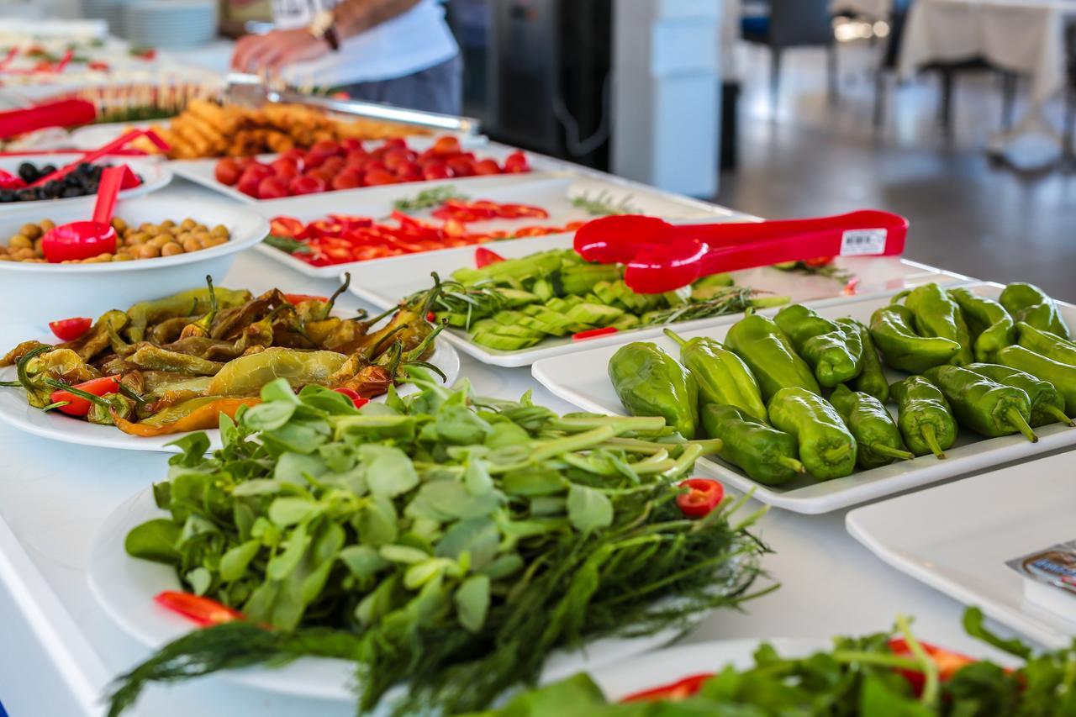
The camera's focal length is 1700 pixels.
### Could you check which is nearer to the camera, the fried food pile at pixel 261,129 or the red plastic tongs at pixel 733,245?
red plastic tongs

### What's the camera's distance to the white rectangular serving tray at pixel 772,281? In metres, please. Number only.
1.128

### What's the range from the camera to the red cherry tomato pile at pixel 357,167? In metres, please. Number only.
1.449

### What distance is there between the green pepper at pixel 180,307 and the red plastic tongs at pixel 733,245? In metres, please. Number only.
0.341

### From the image, estimate how long the white rectangular serving tray at pixel 772,281 really is. In metres, please. Number only.
0.405

### Which is closer to where the photo was taken from, the purslane greens at pixel 433,540 or the green pepper at pixel 180,307?
purslane greens

